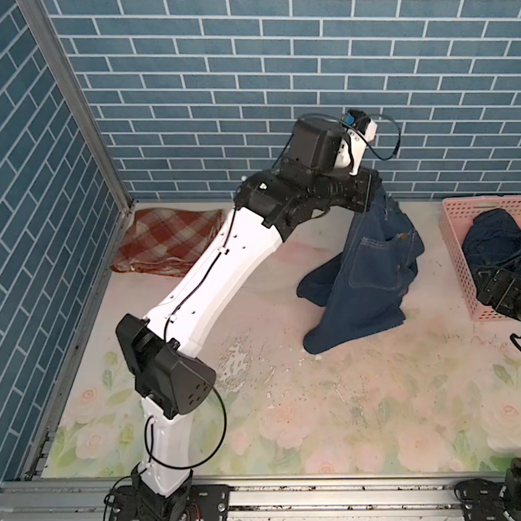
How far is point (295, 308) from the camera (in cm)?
105.7
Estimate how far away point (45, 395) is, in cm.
91.4
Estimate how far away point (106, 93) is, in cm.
101.3
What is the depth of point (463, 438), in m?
0.834
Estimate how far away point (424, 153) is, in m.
1.153
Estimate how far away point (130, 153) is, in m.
1.145
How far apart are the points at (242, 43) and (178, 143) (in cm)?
33.2
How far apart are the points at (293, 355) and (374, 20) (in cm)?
72.7
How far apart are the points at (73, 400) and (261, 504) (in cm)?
43.7
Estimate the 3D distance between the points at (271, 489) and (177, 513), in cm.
17.8
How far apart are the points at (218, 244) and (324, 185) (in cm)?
18.0
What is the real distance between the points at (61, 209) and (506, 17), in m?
1.043
